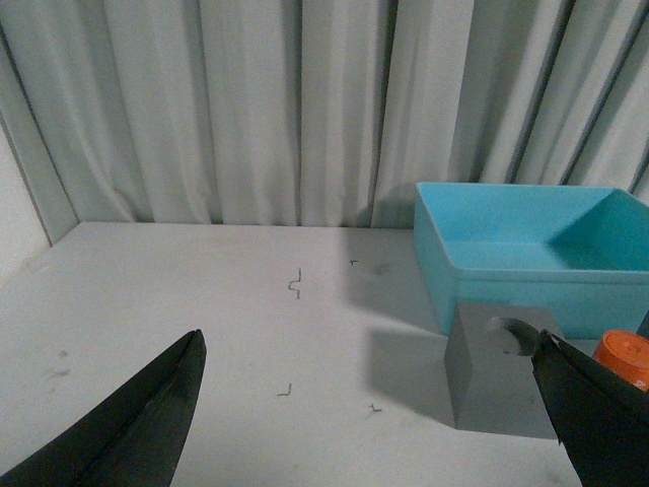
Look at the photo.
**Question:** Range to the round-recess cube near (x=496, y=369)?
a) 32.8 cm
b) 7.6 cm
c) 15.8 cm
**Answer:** a

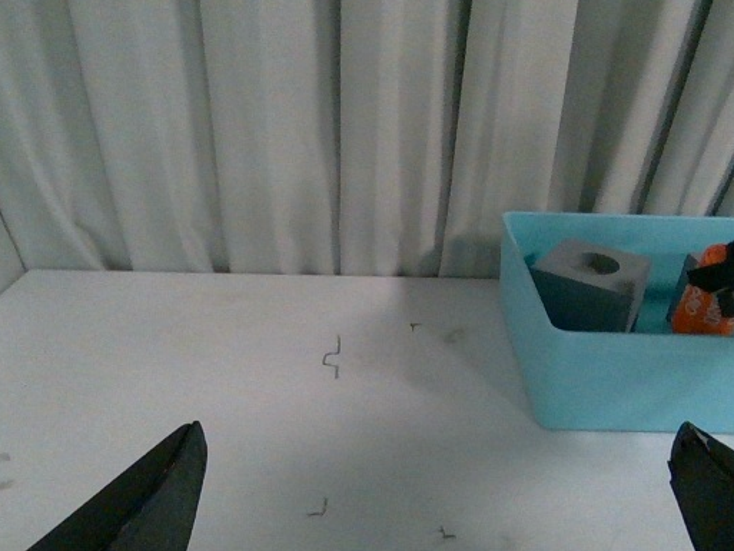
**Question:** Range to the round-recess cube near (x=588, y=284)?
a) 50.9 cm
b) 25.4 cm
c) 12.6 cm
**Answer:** a

